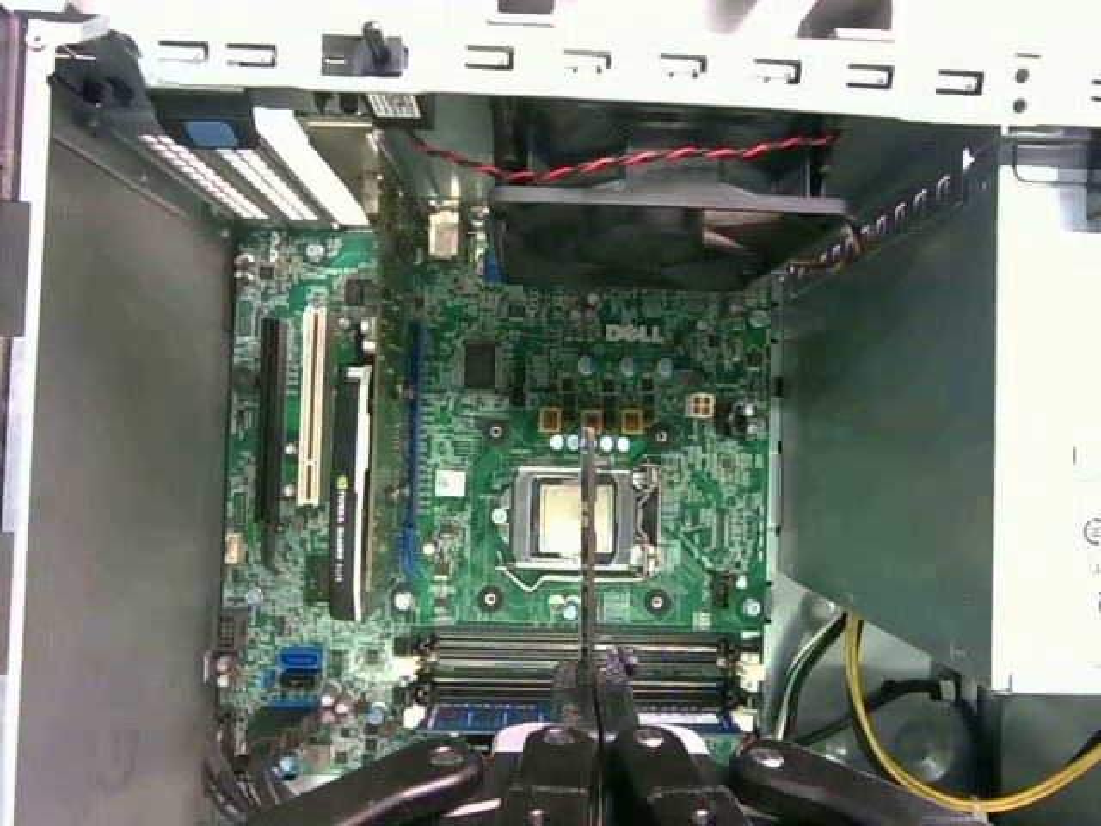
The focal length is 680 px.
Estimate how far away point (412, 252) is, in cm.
28.5
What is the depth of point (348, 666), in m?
0.304
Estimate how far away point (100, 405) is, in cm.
21.9
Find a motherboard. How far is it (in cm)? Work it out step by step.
Position in the image: (415, 403)
Endpoints: (228, 480), (764, 514)
Span in pixels = √((764 − 228)² + (514 − 480)²) = 537 px
True span ≈ 24.2 cm
Distance = focal length × true span ÷ span in pixels = 680 × 24.2 ÷ 537 = 30.6 cm
